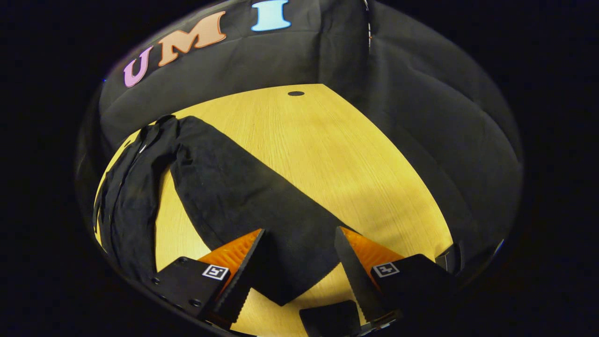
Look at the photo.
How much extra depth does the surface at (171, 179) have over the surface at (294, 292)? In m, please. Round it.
0.11

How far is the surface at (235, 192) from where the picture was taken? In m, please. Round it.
0.19

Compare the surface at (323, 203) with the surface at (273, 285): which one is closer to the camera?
surface at (273, 285)

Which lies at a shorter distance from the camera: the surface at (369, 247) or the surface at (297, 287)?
surface at (369, 247)

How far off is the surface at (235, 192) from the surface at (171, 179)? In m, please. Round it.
0.16

